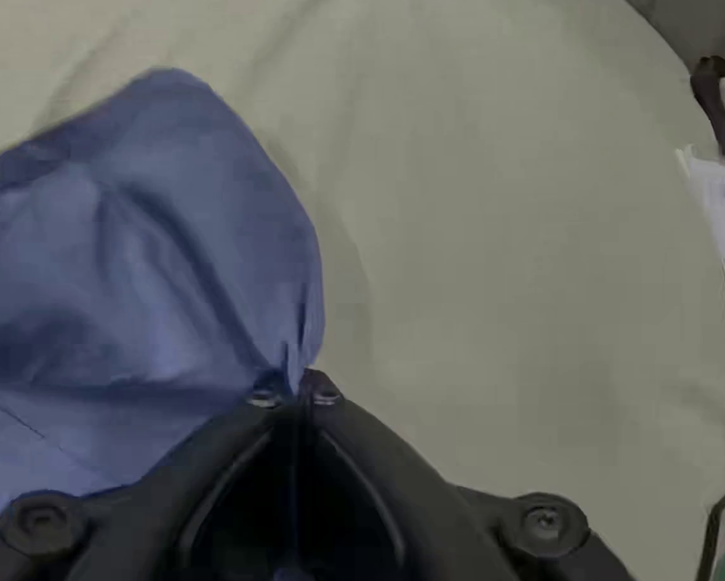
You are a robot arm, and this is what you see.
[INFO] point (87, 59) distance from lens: 6.5 inches.
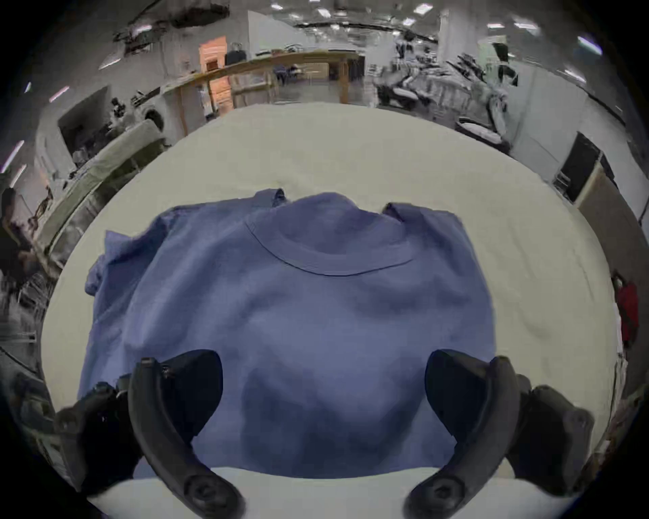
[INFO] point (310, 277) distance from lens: 6.4 inches.
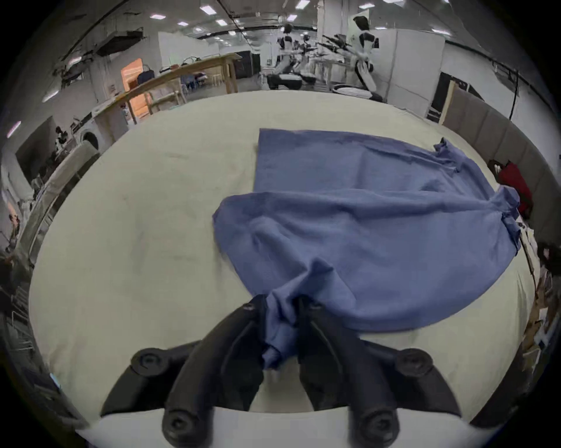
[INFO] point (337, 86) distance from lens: 67.6 inches.
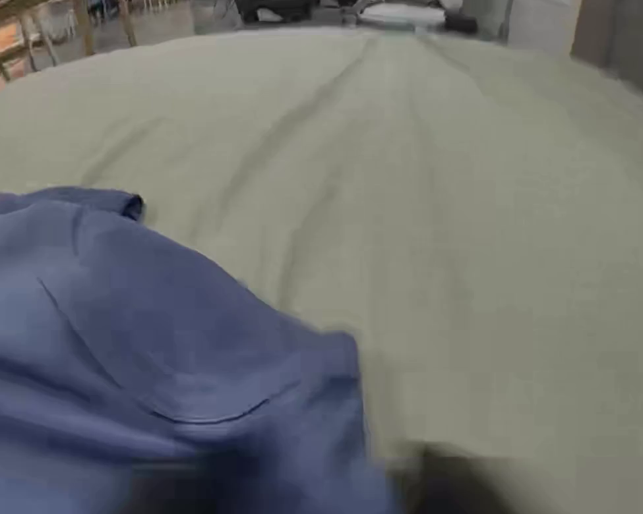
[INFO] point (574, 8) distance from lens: 23.7 inches.
